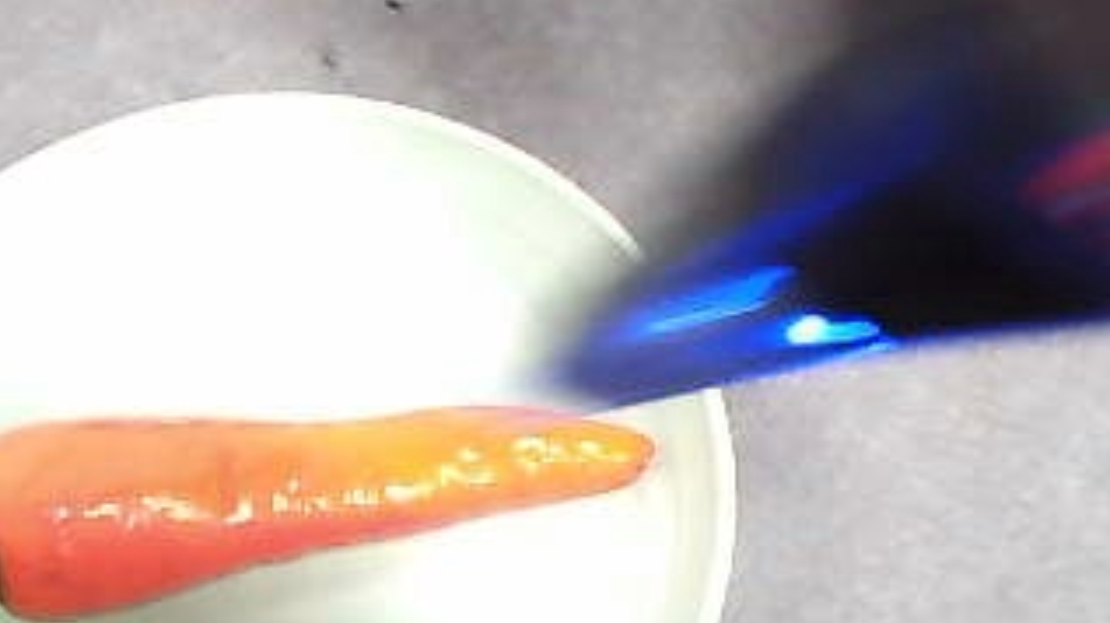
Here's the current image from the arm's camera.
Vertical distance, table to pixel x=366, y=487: 2.5 cm
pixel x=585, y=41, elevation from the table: 0.0 cm
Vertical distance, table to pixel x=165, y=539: 3.5 cm
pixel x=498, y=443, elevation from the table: 2.1 cm
